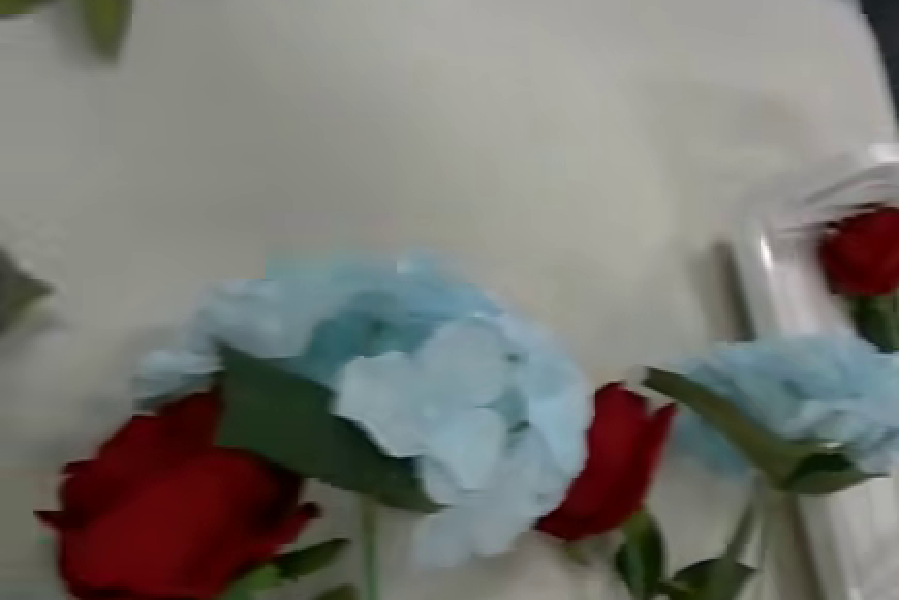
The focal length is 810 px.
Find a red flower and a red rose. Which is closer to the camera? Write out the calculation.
Red flower: pixel (873, 253), depth ≈ 63.4 cm
Red rose: pixel (160, 510), depth ≈ 23.9 cm
Compare the depths: 23.9 < 63.4
Closer to the camera: red rose
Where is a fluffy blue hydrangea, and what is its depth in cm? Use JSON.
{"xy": [490, 418], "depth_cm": 28.1}
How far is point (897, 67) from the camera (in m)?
2.74
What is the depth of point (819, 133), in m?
0.73
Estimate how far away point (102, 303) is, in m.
0.30
